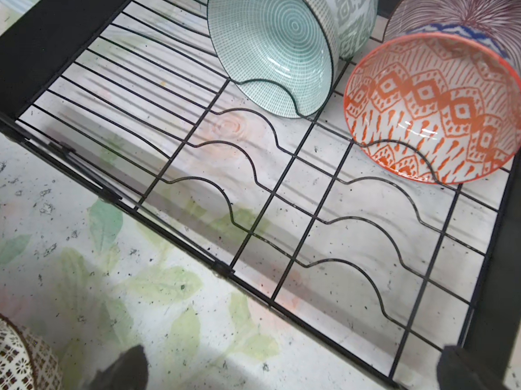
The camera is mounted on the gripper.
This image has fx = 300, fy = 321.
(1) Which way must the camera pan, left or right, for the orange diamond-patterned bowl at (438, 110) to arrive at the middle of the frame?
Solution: Right.
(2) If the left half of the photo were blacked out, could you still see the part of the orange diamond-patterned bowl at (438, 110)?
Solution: Yes.
